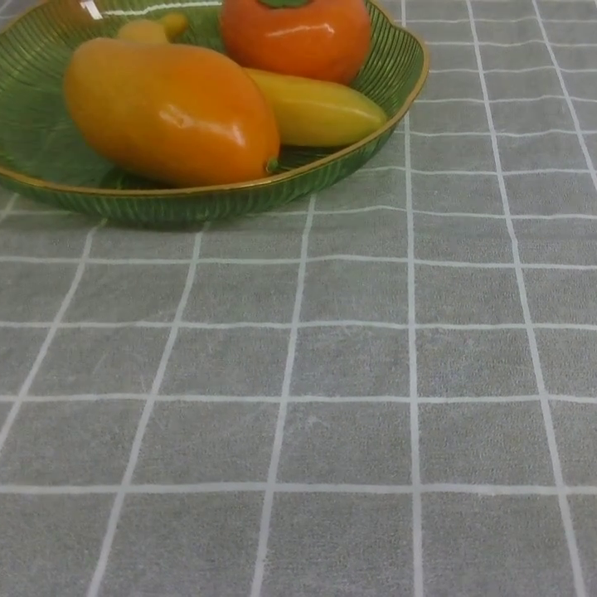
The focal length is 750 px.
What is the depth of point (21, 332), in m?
0.302
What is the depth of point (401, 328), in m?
0.306
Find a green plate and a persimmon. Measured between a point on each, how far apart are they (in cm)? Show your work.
Green plate: at (12, 123), depth ≈ 40.1 cm
Persimmon: at (298, 38), depth ≈ 39.9 cm
Offset across the image ≈ 15.8 cm
Depth offset = 40.1 − 39.9 = 0.2 cm
Total distance = √(offset across the image² + depth offset²) = √(15.8² + 0.2²) = 15.8 cm
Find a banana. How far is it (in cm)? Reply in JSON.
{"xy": [314, 108], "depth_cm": 38.0}
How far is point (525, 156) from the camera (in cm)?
40.3
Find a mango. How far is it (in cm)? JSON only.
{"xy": [170, 112], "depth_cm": 33.1}
